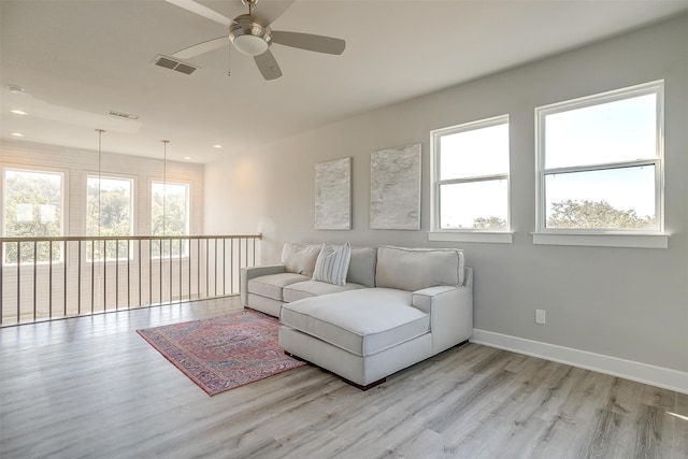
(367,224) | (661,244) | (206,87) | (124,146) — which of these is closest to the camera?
(661,244)

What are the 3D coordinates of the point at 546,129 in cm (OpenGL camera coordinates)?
(185, 91, -312)

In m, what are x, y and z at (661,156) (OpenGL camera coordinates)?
(2.36, 0.54, -2.54)

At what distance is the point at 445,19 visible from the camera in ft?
8.15

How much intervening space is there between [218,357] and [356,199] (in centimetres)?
263

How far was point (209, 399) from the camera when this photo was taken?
90.4 inches

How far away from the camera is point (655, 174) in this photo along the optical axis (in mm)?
2582

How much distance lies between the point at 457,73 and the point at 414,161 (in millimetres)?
1015

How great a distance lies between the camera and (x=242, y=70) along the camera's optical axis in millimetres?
3307

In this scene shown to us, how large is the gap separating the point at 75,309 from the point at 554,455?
7.86 metres

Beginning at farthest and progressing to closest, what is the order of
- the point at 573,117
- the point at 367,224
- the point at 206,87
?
the point at 367,224 > the point at 206,87 > the point at 573,117

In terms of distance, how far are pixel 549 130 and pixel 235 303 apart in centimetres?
451

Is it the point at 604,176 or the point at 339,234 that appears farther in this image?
the point at 339,234

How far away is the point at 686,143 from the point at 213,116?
16.0 feet

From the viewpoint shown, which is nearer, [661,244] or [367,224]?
[661,244]

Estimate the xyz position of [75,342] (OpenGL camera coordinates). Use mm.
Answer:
(-2631, -1107, -3355)

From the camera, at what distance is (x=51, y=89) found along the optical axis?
372 cm

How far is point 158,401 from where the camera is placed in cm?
225

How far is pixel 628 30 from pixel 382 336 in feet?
9.81

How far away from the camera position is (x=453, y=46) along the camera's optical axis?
9.35 feet

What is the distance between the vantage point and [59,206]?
6398mm

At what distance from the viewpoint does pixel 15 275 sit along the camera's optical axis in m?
6.00

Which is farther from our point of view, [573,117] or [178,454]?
[573,117]
